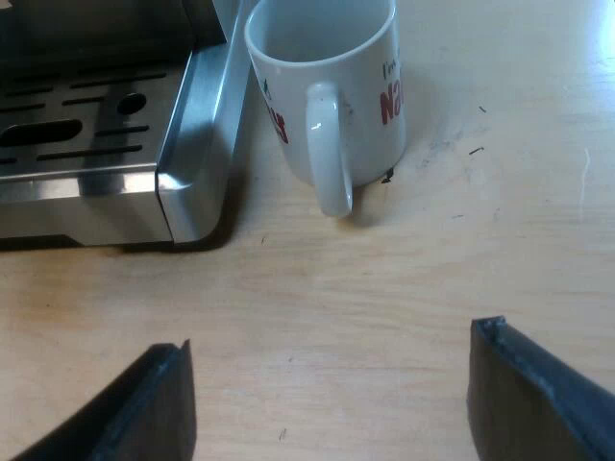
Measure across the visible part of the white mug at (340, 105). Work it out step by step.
Physical size ~ 7.6 cm
Edges: (269, 111), (402, 100)
Size in the image = sqrt((402 - 269)**2 + (111 - 100)**2) = 133 px
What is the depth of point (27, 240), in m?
0.38
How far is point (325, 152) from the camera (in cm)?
28.4
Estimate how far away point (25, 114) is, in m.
0.37
